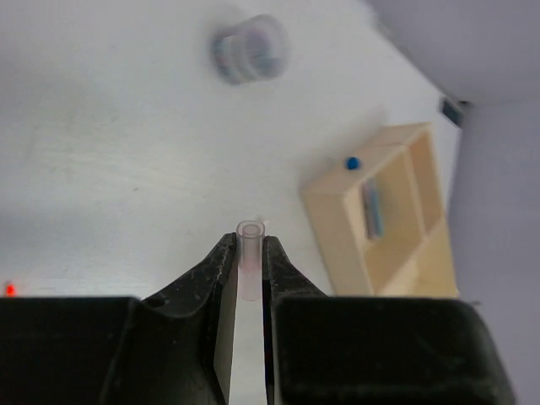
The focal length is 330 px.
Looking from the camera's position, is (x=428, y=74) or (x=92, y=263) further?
(x=428, y=74)

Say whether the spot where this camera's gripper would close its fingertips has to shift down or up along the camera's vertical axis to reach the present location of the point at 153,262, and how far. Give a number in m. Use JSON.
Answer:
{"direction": "down", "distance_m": 0.040}

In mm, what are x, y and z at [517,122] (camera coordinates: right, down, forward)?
(540, -176, 697)

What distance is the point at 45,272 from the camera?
10.55 inches

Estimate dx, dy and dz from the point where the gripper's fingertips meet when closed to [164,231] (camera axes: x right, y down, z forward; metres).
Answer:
(-0.094, 0.009, 0.182)

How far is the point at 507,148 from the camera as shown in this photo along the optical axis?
2.305 ft

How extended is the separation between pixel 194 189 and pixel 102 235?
0.100m

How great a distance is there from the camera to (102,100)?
0.288m

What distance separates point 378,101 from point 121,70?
42.1cm

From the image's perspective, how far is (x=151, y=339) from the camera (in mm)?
44

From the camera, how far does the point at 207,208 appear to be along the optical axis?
0.361 m

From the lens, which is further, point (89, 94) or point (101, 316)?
point (89, 94)

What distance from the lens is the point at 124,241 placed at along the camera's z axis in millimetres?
307

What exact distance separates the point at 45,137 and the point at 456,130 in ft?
2.705

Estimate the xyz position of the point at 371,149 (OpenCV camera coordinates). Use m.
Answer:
(0.154, -0.080, 0.473)

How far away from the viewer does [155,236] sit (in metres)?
0.326

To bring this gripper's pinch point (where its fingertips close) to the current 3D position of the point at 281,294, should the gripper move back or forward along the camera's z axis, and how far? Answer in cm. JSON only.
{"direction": "back", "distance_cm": 6.7}

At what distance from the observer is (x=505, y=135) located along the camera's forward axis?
2.325 ft

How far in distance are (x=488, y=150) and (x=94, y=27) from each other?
78.6 cm

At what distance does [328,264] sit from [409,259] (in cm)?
12.7

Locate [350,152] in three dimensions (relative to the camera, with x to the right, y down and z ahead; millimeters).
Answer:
(134, -83, 512)

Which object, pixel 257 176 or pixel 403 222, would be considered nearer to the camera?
pixel 257 176

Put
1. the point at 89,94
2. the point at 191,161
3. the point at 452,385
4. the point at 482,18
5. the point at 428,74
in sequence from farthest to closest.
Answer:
the point at 428,74
the point at 482,18
the point at 191,161
the point at 89,94
the point at 452,385

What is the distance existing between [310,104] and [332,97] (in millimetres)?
50

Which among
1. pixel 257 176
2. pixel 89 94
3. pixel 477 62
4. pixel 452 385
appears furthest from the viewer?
pixel 477 62

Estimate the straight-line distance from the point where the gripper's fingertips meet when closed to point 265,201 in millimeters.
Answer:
265

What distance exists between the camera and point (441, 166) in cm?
73.4
